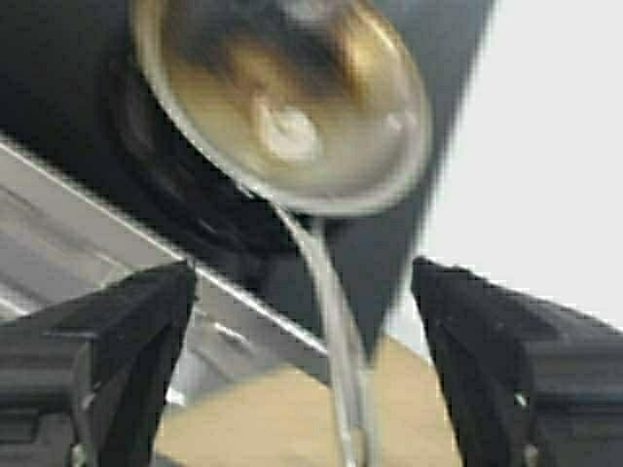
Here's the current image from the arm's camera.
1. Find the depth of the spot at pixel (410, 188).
Approx. 42.9 cm
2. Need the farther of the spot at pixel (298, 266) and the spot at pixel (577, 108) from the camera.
The spot at pixel (577, 108)
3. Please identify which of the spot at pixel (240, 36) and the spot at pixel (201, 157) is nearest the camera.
The spot at pixel (201, 157)
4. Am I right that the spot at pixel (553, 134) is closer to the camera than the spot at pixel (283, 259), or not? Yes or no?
No
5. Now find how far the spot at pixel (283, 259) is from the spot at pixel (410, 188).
Approx. 12.0 cm
